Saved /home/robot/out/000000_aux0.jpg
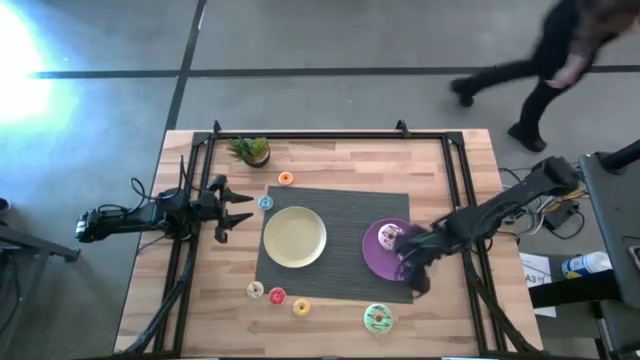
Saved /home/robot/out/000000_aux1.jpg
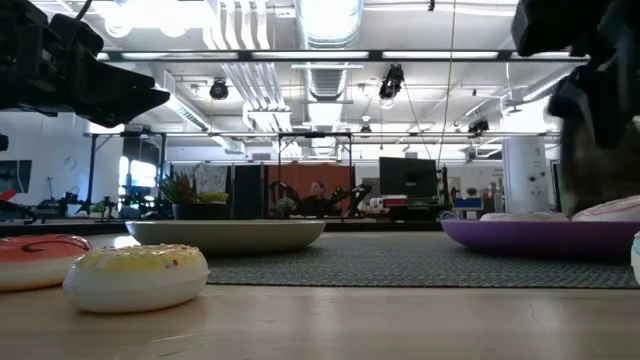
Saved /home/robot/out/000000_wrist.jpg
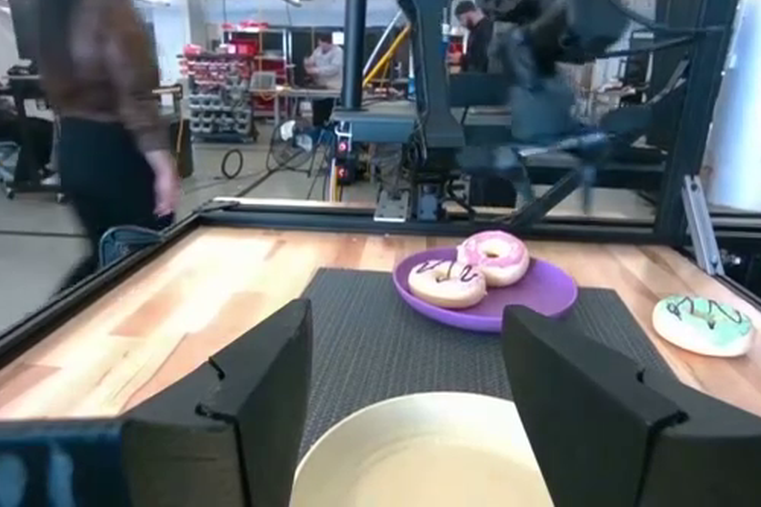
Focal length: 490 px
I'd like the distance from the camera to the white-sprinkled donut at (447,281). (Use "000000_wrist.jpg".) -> 51.8 cm
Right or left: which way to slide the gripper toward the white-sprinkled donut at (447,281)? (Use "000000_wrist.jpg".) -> right
